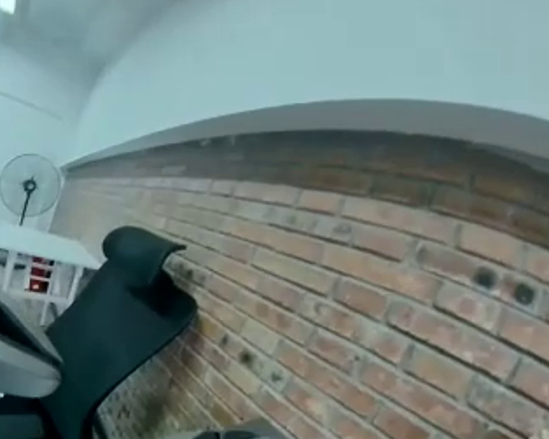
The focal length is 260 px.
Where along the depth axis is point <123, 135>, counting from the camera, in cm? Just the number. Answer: 135.6
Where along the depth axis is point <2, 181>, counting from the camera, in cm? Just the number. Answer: 223.8
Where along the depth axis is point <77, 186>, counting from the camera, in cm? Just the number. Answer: 236.3
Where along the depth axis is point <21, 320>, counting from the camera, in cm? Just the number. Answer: 13.0
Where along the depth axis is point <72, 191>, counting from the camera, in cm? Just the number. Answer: 249.0
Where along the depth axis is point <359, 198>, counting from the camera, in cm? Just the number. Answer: 59.8
